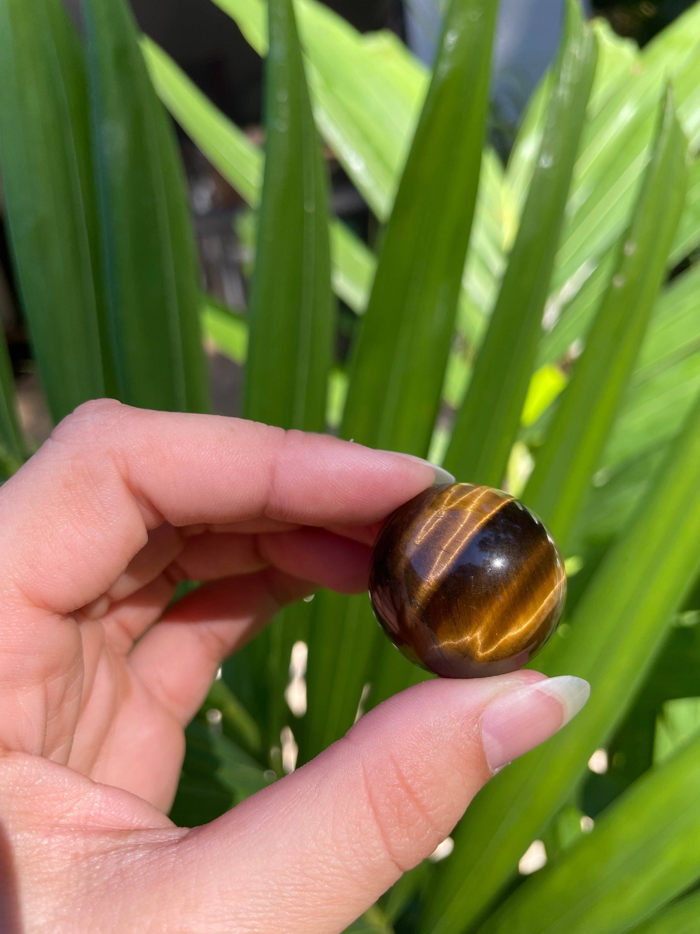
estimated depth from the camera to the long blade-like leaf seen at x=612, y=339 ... 28 cm.
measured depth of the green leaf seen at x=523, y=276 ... 28 cm.
